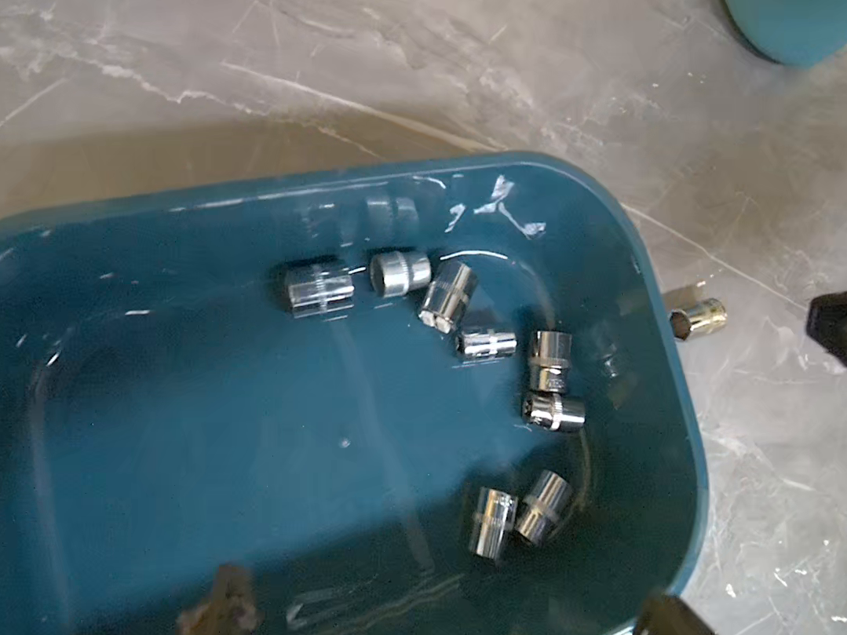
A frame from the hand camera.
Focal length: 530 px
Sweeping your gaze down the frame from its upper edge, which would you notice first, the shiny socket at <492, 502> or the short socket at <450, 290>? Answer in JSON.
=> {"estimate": "the short socket"}
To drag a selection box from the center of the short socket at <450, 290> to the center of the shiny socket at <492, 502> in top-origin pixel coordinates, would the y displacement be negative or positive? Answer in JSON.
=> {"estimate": "positive"}
